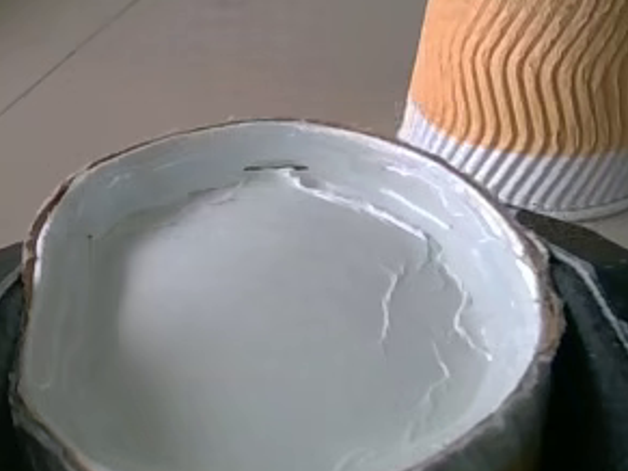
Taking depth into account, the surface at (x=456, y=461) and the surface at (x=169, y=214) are 4.2 cm apart.
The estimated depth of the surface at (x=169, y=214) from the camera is 9.3 cm.
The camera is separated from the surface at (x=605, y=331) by 7.3 cm.
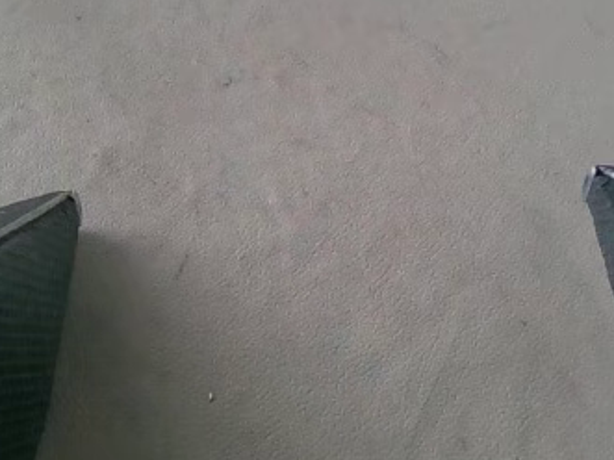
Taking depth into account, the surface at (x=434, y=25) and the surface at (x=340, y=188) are 4.7 cm apart.
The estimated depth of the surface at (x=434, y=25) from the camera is 14.3 cm.
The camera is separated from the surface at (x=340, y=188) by 11.7 cm.
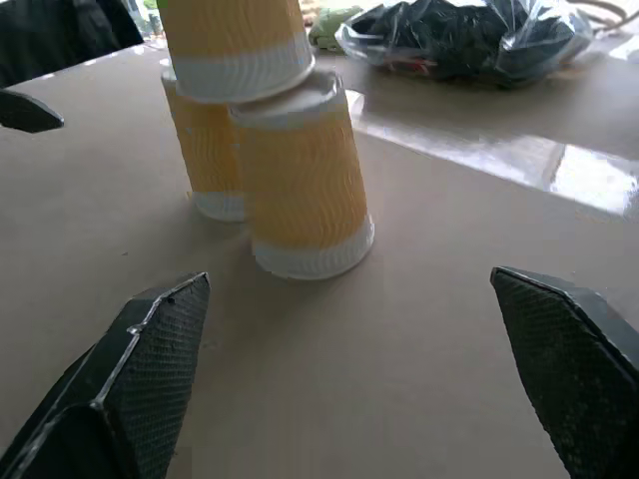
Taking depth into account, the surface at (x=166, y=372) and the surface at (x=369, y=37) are 38.9 cm apart.
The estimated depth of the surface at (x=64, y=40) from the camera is 87.8 cm.
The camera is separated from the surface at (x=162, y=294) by 8.0 cm.
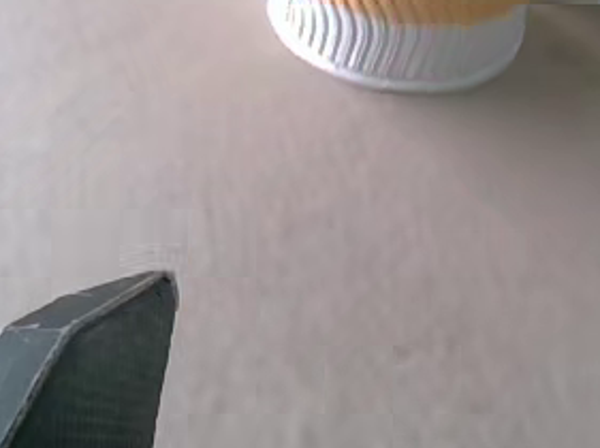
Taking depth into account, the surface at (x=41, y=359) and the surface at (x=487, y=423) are 9.8 cm apart.
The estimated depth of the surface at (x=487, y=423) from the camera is 14.9 cm.
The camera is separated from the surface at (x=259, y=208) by 18.1 cm.
